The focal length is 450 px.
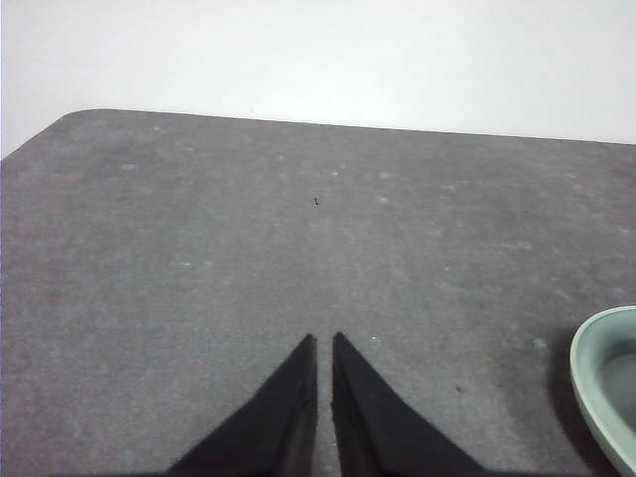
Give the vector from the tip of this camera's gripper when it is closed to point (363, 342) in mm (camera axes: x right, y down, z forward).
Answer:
(25, 41, 184)

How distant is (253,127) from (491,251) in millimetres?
412

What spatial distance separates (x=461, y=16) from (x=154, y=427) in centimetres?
66.3

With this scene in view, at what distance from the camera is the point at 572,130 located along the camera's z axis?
2.535ft

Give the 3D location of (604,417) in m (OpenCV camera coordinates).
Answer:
(0.166, 0.107, 0.270)

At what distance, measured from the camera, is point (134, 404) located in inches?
9.87

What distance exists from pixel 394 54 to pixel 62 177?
1.577 feet

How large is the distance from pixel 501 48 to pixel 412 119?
0.537 ft

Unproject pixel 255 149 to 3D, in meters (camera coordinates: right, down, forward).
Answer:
(-0.093, -0.120, 0.605)

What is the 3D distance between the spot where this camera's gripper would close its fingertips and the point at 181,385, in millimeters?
174

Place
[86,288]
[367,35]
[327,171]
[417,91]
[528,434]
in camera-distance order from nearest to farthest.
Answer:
[528,434] → [86,288] → [327,171] → [367,35] → [417,91]

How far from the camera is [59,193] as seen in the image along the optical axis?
448mm

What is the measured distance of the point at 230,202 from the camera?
0.47m

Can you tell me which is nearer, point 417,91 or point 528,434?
point 528,434

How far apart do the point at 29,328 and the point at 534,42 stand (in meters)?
0.73

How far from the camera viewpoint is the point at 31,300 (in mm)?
313

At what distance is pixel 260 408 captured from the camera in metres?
0.08

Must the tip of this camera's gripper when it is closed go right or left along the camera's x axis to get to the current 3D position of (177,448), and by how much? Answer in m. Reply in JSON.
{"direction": "left", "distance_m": 0.076}

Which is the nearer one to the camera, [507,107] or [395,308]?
[395,308]

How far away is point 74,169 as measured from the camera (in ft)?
1.63

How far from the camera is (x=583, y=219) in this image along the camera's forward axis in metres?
0.51

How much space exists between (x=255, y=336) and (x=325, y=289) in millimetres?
74

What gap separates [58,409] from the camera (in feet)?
0.80

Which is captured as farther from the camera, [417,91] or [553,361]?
[417,91]

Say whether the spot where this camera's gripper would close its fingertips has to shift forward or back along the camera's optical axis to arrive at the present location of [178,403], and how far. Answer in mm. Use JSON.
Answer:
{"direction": "forward", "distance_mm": 130}

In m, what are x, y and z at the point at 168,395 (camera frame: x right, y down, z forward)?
(-0.089, 0.089, 0.258)

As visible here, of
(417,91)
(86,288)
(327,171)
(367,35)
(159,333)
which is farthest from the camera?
(417,91)
